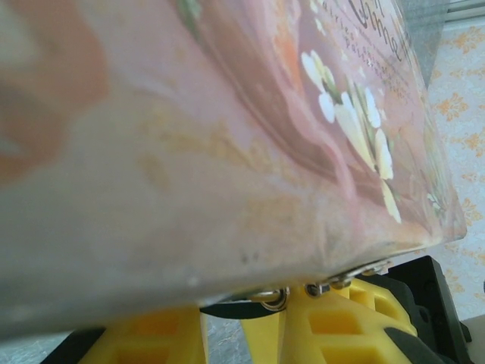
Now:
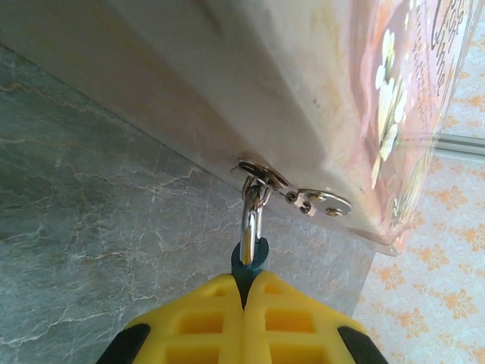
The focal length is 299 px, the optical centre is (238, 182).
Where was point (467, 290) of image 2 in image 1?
out of view
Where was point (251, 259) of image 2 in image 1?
moved
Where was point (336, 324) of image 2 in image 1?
on the gripper
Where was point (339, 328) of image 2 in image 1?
on the gripper
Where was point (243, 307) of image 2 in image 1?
on the gripper
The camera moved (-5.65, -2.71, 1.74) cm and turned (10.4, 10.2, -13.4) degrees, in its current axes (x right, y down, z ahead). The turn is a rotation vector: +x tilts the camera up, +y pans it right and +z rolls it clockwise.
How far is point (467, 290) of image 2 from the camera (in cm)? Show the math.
In image 1: out of view, so can't triangulate
Depth by eye ≈ 57.6 cm
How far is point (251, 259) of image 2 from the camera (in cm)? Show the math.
In image 1: it moved, so can't triangulate
Depth by eye ≈ 9.3 cm
